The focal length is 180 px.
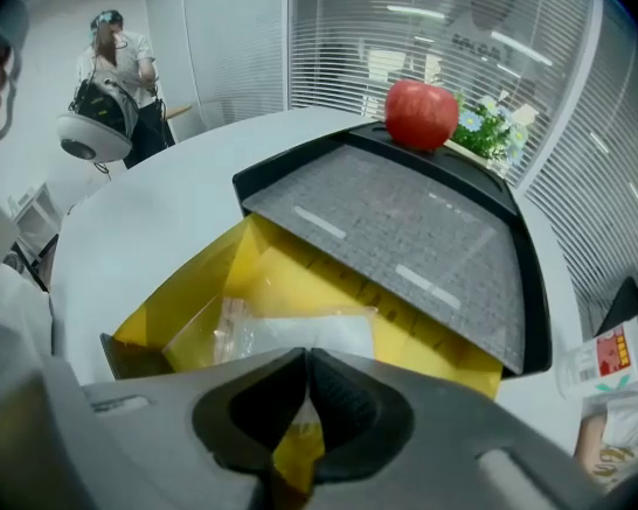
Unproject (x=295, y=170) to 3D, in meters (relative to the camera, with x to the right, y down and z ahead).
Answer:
(-0.019, -0.069, 0.137)

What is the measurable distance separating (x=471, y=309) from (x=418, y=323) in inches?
2.13

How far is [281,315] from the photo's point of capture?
121mm

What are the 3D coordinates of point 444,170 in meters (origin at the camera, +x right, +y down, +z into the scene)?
(0.122, -0.081, 0.143)

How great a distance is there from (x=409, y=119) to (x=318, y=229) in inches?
5.97

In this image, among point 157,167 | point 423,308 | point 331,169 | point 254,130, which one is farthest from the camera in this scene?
point 254,130

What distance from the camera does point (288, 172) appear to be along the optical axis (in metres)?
0.131

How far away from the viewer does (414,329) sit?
0.391 ft

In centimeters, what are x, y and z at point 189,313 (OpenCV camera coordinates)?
(-9.4, 4.2, 10.7)

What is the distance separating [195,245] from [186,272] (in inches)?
3.20

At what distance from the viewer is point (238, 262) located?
13.0cm

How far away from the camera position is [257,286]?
5.24 inches

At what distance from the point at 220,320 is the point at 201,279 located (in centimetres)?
3.5

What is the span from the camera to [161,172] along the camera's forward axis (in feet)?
0.861

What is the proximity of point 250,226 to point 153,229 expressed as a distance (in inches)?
6.34

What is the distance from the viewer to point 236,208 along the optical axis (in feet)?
0.643

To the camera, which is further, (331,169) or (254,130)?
(254,130)

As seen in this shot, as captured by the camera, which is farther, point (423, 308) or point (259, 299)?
point (259, 299)

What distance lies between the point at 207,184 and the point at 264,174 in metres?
0.178

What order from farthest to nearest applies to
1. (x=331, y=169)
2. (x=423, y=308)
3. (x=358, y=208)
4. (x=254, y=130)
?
1. (x=254, y=130)
2. (x=331, y=169)
3. (x=358, y=208)
4. (x=423, y=308)

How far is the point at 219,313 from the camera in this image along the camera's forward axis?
11.8 cm

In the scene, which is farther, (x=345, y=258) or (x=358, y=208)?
(x=358, y=208)

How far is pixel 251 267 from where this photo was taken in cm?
14.1
